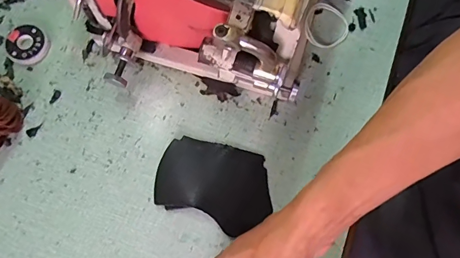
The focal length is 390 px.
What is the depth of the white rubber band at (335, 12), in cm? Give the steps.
Endpoints: (323, 1), (323, 48)
Actual size ≈ 5.6 cm
Size in pixels = 48 - 1 = 47 px
Depth = focal length · actual size / size in pixels = 390 · 5.6 / 47 = 46.5 cm
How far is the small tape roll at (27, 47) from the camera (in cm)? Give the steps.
Endpoints: (5, 44), (50, 44)
Actual size ≈ 5.4 cm
Size in pixels = 50 - 5 = 45 px
Depth = focal length · actual size / size in pixels = 390 · 5.4 / 45 = 46.8 cm
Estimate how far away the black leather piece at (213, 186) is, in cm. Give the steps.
Endpoints: (155, 174), (272, 209)
Actual size ≈ 13.3 cm
Size in pixels = √((272 - 155)² + (209 - 174)²) = 122 px
Depth = focal length · actual size / size in pixels = 390 · 13.3 / 122 = 42.5 cm
